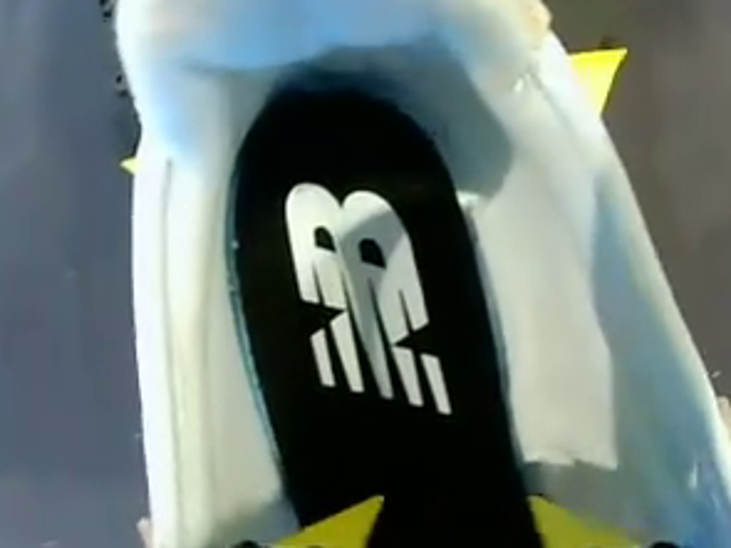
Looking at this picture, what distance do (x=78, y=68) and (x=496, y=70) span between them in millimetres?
190

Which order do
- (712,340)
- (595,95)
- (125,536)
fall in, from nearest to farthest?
(595,95), (712,340), (125,536)

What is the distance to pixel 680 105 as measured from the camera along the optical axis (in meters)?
0.143

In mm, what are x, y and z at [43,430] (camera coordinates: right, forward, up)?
(-136, 179, -60)

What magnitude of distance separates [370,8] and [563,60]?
0.096ft

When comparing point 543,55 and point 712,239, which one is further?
point 712,239

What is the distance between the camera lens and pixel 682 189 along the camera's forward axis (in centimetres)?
14.3

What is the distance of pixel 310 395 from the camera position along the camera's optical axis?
0.375 feet

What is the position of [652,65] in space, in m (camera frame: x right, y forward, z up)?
(0.092, 0.145, 0.072)

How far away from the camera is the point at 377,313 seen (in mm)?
113

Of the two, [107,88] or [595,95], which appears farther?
[107,88]

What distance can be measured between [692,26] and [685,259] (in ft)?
0.282

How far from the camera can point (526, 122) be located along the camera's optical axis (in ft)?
0.243

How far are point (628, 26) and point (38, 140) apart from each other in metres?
0.230

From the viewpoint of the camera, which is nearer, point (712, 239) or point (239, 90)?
point (239, 90)

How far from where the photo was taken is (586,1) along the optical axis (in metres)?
0.097

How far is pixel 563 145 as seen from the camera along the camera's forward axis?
0.238ft

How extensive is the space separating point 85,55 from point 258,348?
159mm

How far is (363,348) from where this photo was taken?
0.114 metres

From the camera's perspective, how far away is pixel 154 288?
7.8cm

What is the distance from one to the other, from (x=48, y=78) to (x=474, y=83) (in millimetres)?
201

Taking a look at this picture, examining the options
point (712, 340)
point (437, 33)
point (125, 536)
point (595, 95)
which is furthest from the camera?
point (125, 536)

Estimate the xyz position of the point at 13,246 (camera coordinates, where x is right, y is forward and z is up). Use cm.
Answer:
(-15.0, 18.4, 1.4)
